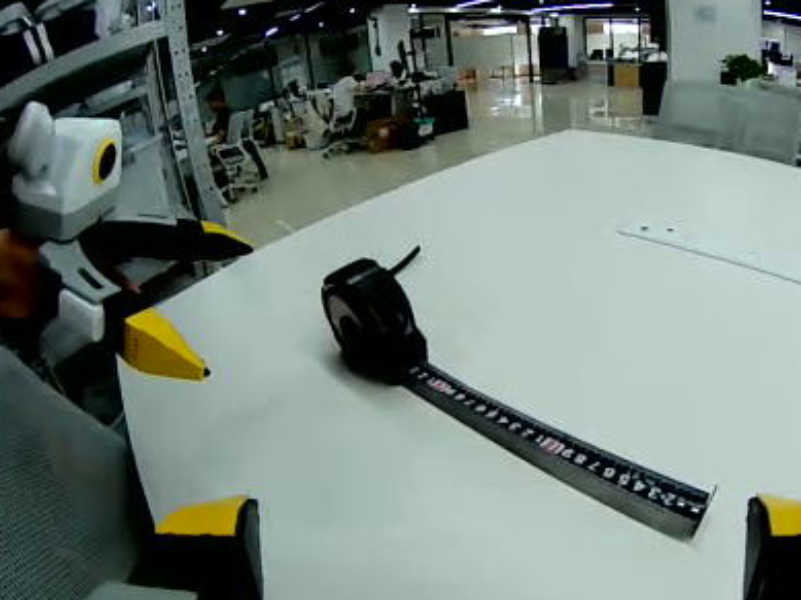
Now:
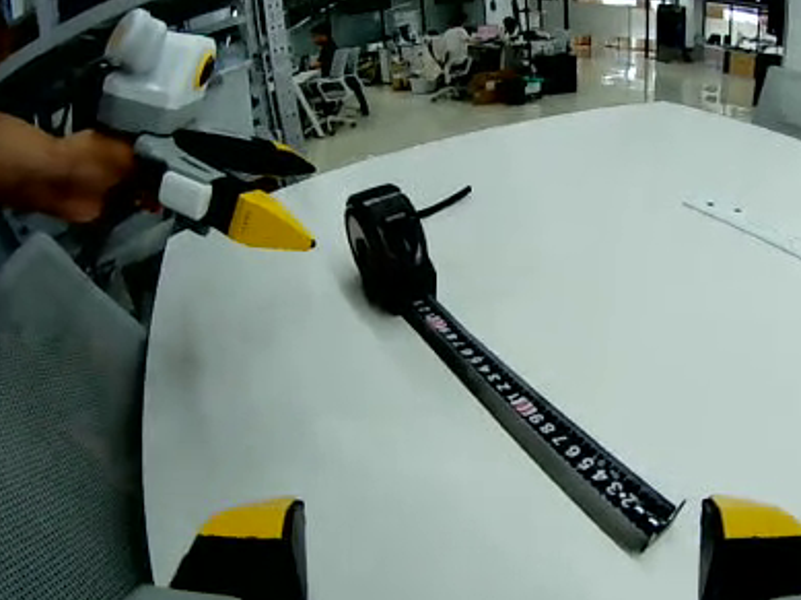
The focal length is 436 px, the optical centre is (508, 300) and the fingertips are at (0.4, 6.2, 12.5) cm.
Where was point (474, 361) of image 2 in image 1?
[490, 416]
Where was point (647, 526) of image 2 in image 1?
[692, 515]
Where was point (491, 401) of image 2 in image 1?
[520, 448]
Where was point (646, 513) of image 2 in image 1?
[687, 505]
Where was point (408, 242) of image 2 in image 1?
[401, 314]
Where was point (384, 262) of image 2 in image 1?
[375, 337]
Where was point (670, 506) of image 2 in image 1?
[704, 494]
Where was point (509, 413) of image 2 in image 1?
[541, 455]
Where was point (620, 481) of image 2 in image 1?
[657, 486]
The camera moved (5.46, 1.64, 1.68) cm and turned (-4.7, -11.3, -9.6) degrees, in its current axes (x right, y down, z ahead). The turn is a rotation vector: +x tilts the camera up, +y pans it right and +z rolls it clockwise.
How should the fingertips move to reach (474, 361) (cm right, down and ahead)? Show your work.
Match in image 1: (490, 416)
Lens distortion: small
Without the rotation = (490, 416) rotated by (4.7, 11.3, 9.6) degrees = (560, 382)
Parallax in x = 560 - 474 = 86 px
Pixels from centre = 560 - 508 = 52 px
Depth = (focal length * move right - pixels from centre * move ahead) / parallax = (436 * 5.46 - 52 * 1.68) / 86 = (2380.56 - 87.36) / 86 = 2293.2 / 86 = 26.7 cm
Right of the camera = (x - centre x) * depth / focal length = (474 - 508) * 26.7 / 436 = -2.1 cm
Down from the camera = (y - centre y) * depth / focal length = (361 - 300) * 26.7 / 436 = 3.7 cm
From the fingertips = (right, down, depth) - fingertips = (-2.1, 3.7, 26.7) - (0.4, 6.2, 12.5) = (-2.5, -2.5, 14.2) cm
If I closed now, would that point be between the fingertips? no
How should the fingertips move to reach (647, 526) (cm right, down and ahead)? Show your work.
Match in image 1: (692, 515)
Lens distortion: too large to triangulate
Depth by eye: about 16.7 cm
Right of the camera: about 6.1 cm
Down from the camera: about 10.0 cm
From the fingertips = (right, down, depth) - fingertips = (6.1, 10.0, 16.7) - (0.4, 6.2, 12.5) = (5.7, 3.8, 4.2) cm
If I closed now, would that point be between the fingertips? no
